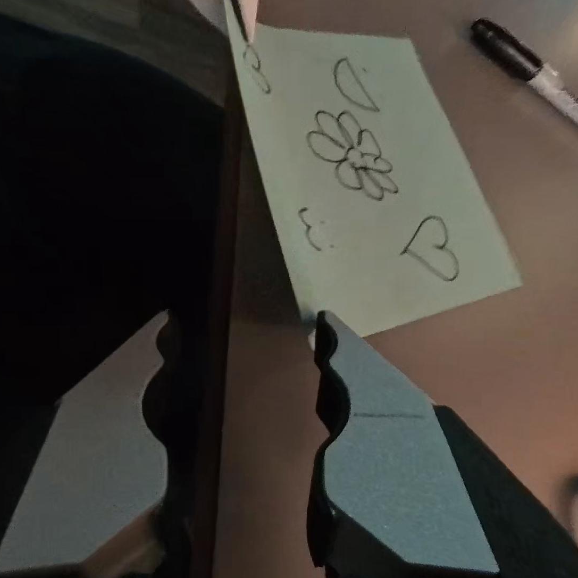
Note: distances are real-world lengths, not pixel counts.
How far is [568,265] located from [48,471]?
11.50 inches

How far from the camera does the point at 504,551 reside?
6.2 cm

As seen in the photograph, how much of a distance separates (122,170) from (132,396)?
270mm

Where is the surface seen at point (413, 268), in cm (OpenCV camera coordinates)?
(5.7, -0.7, 21.2)

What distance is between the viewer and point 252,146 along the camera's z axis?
0.613 feet

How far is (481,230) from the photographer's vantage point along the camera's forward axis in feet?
0.811

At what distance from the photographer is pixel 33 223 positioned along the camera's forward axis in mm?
272

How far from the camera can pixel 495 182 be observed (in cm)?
27.0

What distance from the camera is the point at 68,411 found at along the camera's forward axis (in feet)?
0.277

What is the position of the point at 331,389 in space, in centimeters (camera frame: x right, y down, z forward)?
(1.0, 2.5, 10.1)

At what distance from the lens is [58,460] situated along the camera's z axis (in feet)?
0.236

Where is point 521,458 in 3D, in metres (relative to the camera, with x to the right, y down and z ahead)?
(0.106, 0.080, 0.198)

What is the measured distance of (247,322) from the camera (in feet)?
0.524

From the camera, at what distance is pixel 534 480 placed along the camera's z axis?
196mm
